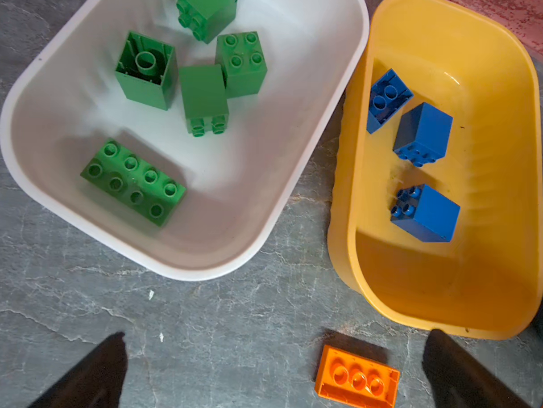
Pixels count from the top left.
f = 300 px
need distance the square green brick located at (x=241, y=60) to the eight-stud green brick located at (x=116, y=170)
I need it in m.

About 0.116 metres, straight-line.

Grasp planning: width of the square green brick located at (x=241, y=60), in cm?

That'd be about 3.3 centimetres.

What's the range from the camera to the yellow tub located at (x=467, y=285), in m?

About 0.270 metres from the camera.

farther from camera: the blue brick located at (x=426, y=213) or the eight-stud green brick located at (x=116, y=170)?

the blue brick

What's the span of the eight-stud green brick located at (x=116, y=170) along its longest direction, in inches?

Approximately 2.5 inches.

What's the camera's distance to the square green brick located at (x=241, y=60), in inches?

I'd say 8.8 inches.

